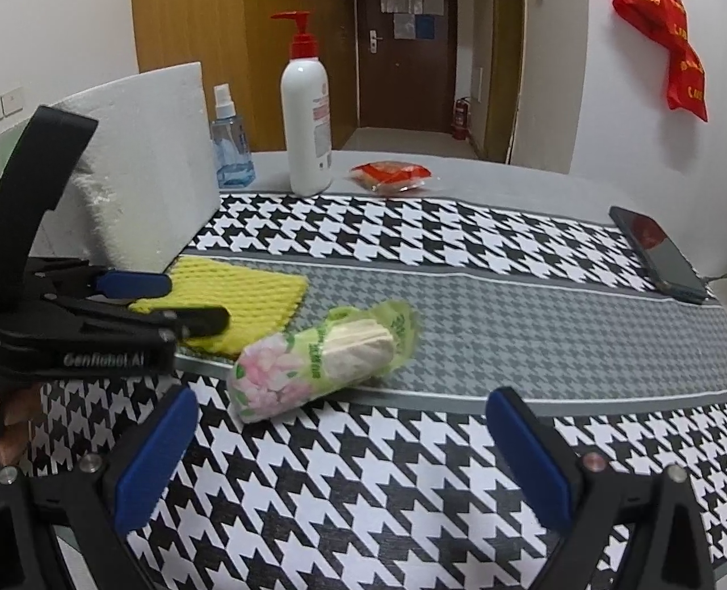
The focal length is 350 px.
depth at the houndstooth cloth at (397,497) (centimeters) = 13
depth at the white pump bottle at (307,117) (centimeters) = 30
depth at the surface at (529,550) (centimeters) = 11
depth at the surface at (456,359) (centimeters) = 19
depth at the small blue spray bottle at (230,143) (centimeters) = 36
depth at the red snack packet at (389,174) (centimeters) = 35
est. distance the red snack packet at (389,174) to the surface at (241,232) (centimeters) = 16
